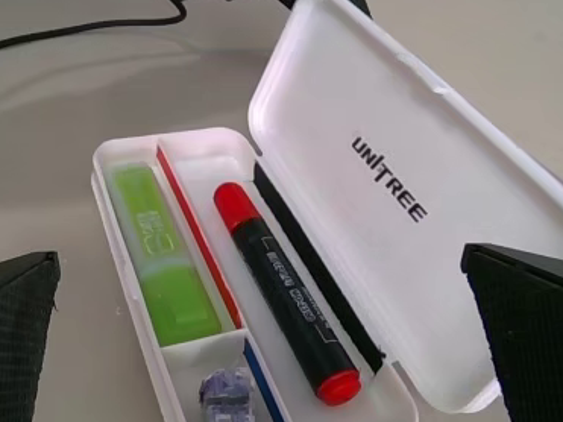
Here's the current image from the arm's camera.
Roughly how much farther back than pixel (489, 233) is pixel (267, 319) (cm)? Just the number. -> 4.1
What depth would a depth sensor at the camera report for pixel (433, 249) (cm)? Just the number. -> 23.8
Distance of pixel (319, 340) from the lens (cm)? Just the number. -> 24.0
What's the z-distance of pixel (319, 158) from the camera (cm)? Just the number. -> 29.2
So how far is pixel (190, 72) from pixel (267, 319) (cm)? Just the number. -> 20.9
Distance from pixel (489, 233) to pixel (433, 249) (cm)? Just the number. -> 2.4
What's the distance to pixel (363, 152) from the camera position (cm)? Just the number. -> 27.2
